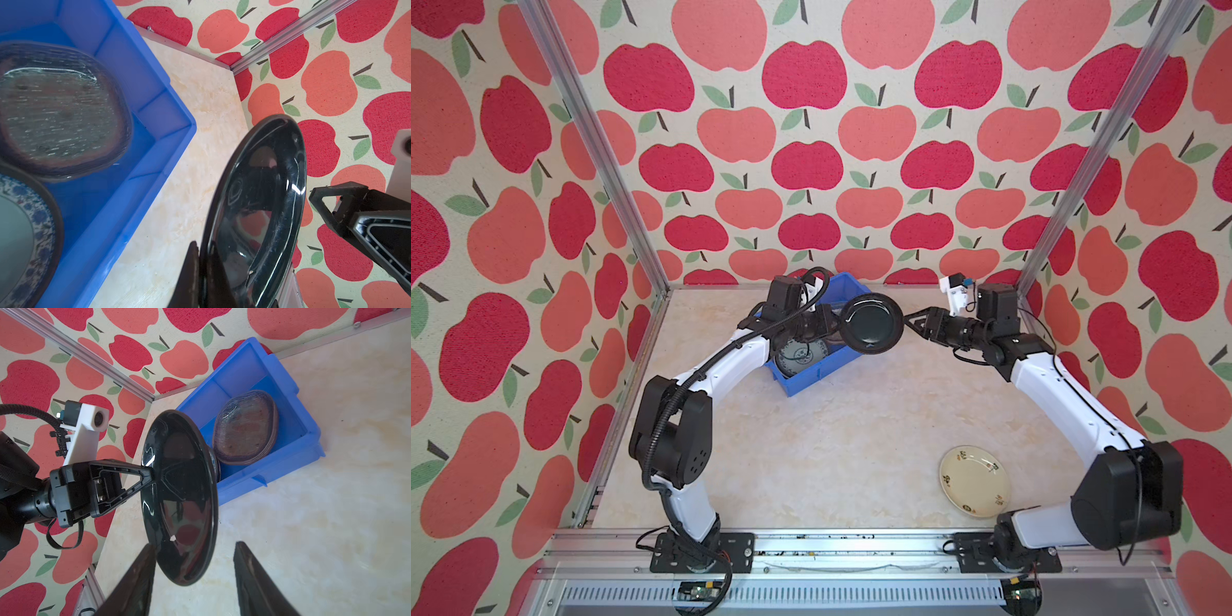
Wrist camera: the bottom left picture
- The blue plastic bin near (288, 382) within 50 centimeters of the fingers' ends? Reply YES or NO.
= YES
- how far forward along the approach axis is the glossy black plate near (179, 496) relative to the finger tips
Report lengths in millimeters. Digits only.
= 83
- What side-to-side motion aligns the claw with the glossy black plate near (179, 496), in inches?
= left 0.5
